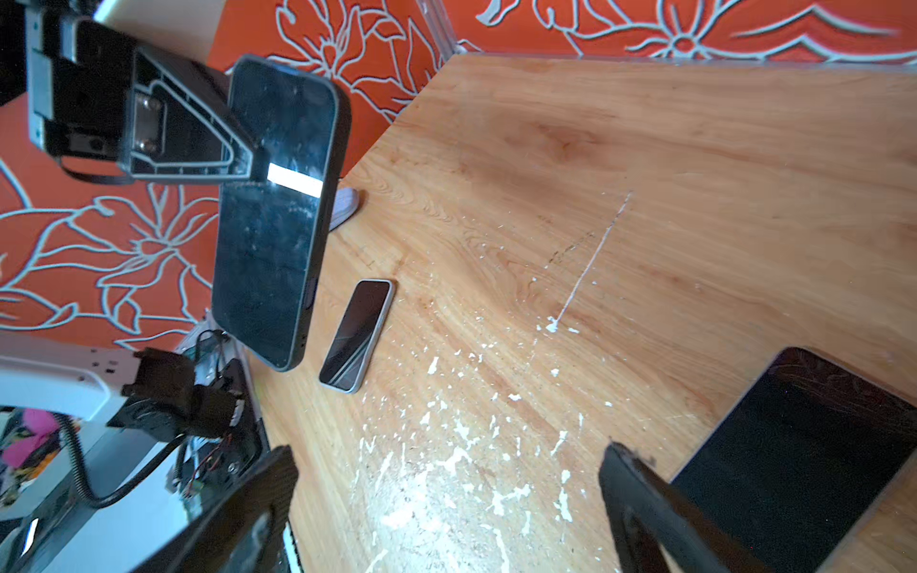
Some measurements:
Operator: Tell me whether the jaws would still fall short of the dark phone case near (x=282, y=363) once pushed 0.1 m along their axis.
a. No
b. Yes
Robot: a. No
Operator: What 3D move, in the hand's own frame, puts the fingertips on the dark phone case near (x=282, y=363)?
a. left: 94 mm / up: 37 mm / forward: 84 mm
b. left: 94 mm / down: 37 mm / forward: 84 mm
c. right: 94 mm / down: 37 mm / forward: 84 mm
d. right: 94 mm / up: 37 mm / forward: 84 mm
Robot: b. left: 94 mm / down: 37 mm / forward: 84 mm
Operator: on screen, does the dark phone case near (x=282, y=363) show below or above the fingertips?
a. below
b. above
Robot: b. above
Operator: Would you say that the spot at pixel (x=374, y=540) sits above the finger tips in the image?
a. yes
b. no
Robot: b. no
